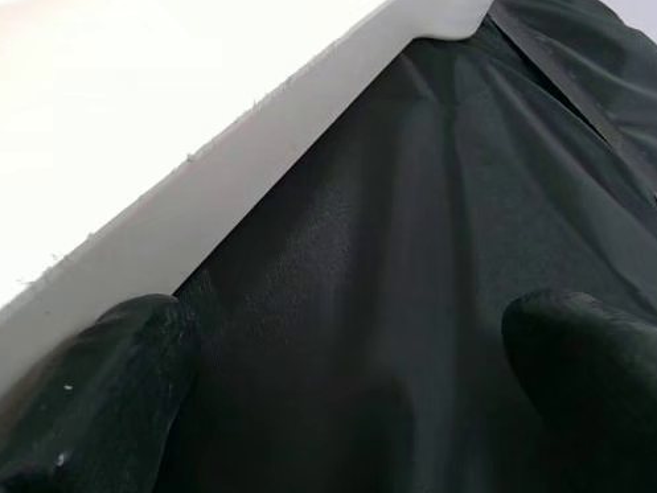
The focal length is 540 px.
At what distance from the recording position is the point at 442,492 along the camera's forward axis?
0.303 ft

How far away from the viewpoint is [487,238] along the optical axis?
0.490 feet

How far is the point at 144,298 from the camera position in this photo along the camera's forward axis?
8.4cm

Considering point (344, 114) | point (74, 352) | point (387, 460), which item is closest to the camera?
point (74, 352)

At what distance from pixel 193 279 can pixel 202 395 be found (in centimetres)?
2.6

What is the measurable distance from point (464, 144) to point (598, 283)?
0.190 ft

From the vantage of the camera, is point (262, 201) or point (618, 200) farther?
point (618, 200)

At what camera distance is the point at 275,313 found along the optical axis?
0.111 metres

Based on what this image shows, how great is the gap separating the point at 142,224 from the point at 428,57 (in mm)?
156

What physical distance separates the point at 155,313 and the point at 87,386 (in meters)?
0.017

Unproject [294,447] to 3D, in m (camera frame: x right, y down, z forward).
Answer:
(-0.006, 0.036, 0.095)

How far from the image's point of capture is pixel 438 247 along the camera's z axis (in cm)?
14.1

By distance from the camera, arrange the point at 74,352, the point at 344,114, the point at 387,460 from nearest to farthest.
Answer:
the point at 74,352, the point at 387,460, the point at 344,114

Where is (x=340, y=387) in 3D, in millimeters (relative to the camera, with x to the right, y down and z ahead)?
(2, 29, 110)

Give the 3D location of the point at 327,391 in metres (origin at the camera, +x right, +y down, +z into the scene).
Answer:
(0.000, 0.030, 0.109)

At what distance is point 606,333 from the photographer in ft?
0.243

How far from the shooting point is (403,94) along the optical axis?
0.179 meters

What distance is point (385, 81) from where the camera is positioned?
0.599 ft

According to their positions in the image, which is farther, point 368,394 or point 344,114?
point 344,114

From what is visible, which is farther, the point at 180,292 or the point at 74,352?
the point at 180,292

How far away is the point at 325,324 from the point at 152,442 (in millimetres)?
50

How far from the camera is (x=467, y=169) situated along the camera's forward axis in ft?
0.538

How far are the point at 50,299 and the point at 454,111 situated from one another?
149mm
